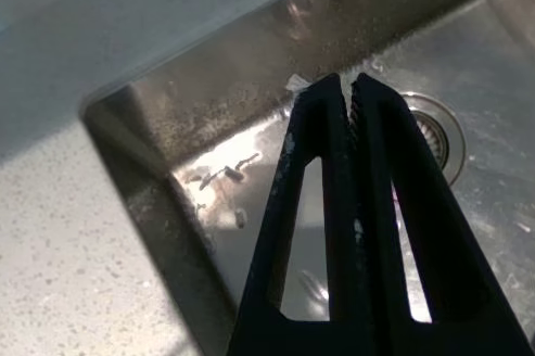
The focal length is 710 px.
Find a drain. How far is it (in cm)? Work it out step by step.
Position in the image: (438, 121)
Edges: (423, 96), (460, 169)
Size in pixels = √((460 − 423)² + (169 − 96)²) = 82 px
Physical size ≈ 9.1 cm
Distance from the camera = focal length × physical size / size in pixels = 710 × 9.1 / 82 = 78.8 cm
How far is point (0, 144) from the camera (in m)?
0.575
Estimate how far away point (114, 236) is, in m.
0.542
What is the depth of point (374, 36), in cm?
75.3
